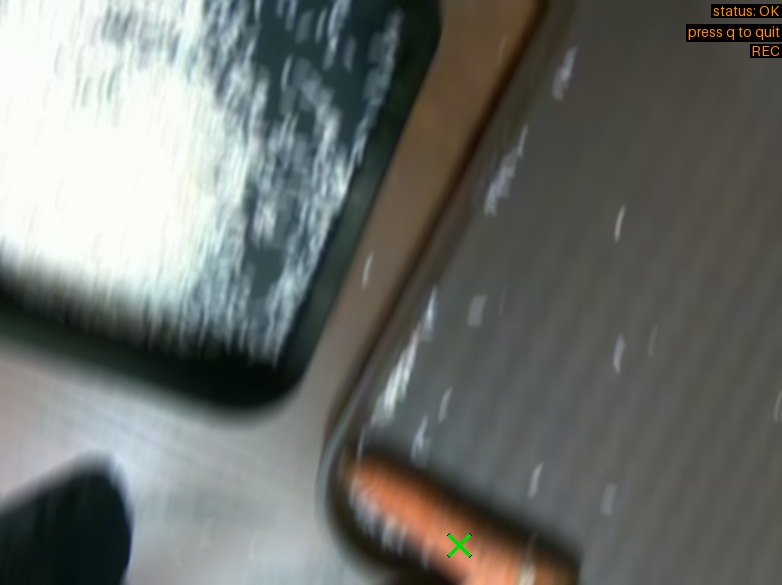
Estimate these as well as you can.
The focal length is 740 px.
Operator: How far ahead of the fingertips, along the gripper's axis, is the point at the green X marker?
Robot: The approach depth from the fingertips to the point at the green X marker is about 15.9 cm.
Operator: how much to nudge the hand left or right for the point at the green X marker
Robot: Centering the tool tip on the point at the green X marker calls for a sideways translation of 0.3 cm to the left.
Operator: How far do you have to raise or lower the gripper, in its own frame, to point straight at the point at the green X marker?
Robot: Viewed through the wrist-mounted camera, the point at the green X marker is displaced vertically from the gripper's boresight by 18.9 cm down.
